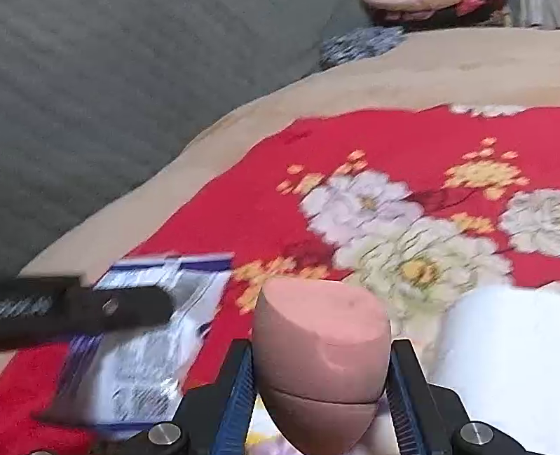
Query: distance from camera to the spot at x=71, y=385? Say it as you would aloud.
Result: Sixteen centimetres
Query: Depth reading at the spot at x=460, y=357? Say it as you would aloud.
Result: Eighteen centimetres
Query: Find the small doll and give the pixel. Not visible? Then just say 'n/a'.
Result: n/a
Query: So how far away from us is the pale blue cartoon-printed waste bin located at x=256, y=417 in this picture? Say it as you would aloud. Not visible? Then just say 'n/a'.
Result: n/a
